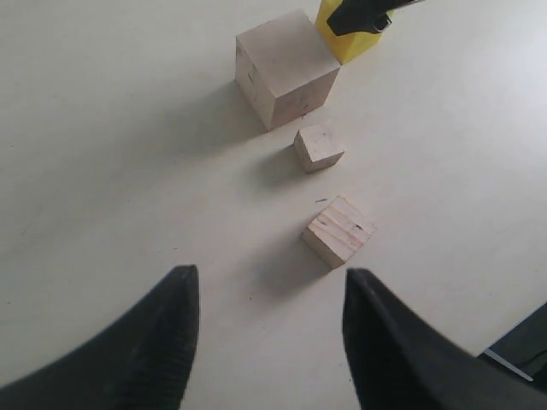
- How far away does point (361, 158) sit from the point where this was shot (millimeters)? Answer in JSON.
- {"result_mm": 484}
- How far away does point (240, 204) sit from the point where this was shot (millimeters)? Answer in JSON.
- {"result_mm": 454}
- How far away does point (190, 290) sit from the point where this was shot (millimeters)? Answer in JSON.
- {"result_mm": 105}
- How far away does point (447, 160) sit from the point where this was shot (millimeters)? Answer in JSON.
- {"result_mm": 492}
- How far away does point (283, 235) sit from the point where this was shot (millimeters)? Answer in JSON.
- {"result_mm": 447}
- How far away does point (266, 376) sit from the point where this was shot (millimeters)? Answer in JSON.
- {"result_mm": 405}
